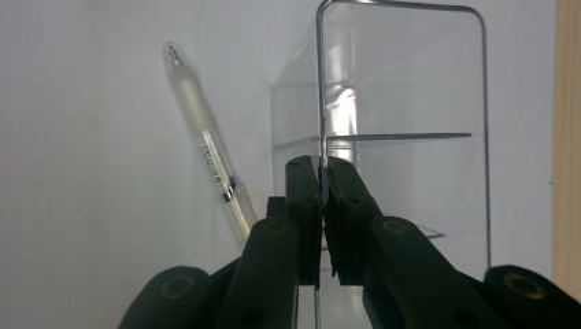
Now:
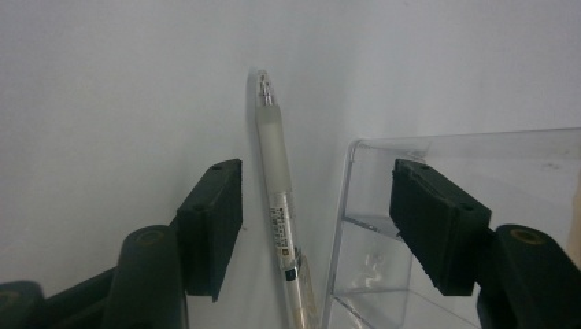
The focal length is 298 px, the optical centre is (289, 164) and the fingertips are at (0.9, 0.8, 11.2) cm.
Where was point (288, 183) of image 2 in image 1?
[210, 124]
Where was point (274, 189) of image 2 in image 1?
[198, 131]
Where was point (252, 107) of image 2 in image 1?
[169, 71]
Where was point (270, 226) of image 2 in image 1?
[203, 160]
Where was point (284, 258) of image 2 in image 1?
[218, 184]
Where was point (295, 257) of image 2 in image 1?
[228, 182]
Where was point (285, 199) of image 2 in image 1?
[209, 137]
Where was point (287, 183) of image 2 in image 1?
[208, 124]
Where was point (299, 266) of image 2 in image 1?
[233, 189]
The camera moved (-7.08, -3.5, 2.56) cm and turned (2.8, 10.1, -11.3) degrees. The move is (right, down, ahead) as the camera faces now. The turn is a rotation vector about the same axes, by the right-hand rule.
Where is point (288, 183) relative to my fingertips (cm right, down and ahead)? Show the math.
Match in image 1: (210, 124)
Lens distortion: small
Corrected for the turn = (210, 124) rotated by (-2.8, -10.1, 11.3) degrees = (160, 116)
Parallax in x = 160 - 288 = -128 px
Pixels from centre = 160 - 289 = -129 px
Depth = (focal length * move right - pixels from centre * move ahead) / parallax = (298 * (-7.08) - (-129) * 2.56) / (-128) = (-2109.84 - (-330.24)) / (-128) = -1779.6 / (-128) = 13.9 cm
Right of the camera = (x - centre x) * depth / focal length = (288 - 289) * 13.9 / 298 = 0.0 cm
Down from the camera = (y - centre y) * depth / focal length = (183 - 164) * 13.9 / 298 = 0.9 cm
Offset = (right, down, depth) - fingertips = (0.0, 0.9, 13.9) - (0.9, 0.8, 11.2) = (-0.9, 0.1, 2.7) cm
If I closed now, would that point be between the fingertips? no
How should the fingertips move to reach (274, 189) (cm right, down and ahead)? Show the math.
Match in image 1: (198, 131)
Lens distortion: small
Corrected for the turn = (198, 131) rotated by (-2.8, -10.1, 11.3) degrees = (145, 120)
Parallax in x = 145 - 274 = -129 px
Pixels from centre = 145 - 289 = -144 px
Depth = (focal length * move right - pixels from centre * move ahead) / parallax = (298 * (-7.08) - (-144) * 2.56) / (-129) = (-2109.84 - (-368.64)) / (-129) = -1741.2 / (-129) = 13.5 cm
Right of the camera = (x - centre x) * depth / focal length = (274 - 289) * 13.5 / 298 = -0.7 cm
Down from the camera = (y - centre y) * depth / focal length = (189 - 164) * 13.5 / 298 = 1.1 cm
Offset = (right, down, depth) - fingertips = (-0.7, 1.1, 13.5) - (0.9, 0.8, 11.2) = (-1.6, 0.3, 2.3) cm
If I closed now, would that point be between the fingertips? no
